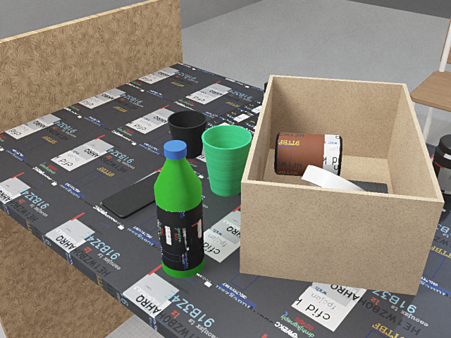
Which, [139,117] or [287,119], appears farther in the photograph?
[139,117]

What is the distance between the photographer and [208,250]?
2.577 ft

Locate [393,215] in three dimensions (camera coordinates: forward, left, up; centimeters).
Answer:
(63.5, -22.1, -6.2)

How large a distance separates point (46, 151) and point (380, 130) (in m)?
0.705

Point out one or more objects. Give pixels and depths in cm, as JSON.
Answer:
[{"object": "cup", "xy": [226, 160], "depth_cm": 85.1}, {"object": "phone", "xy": [132, 198], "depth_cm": 89.1}]

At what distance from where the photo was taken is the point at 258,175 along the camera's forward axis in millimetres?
843

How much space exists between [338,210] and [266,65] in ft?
10.857

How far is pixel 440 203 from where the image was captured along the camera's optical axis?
2.009 ft

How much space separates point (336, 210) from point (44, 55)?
2.682ft

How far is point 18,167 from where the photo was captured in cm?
99.6

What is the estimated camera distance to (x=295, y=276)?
0.726 m

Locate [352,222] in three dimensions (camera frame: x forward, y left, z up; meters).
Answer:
(0.653, -0.172, -0.072)

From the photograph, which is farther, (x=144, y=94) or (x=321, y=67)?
(x=321, y=67)

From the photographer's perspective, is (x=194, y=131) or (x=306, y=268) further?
(x=194, y=131)

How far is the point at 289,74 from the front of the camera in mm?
3685

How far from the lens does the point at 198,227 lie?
27.47 inches

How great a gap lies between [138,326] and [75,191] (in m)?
0.963

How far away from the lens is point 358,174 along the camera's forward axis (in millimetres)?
961
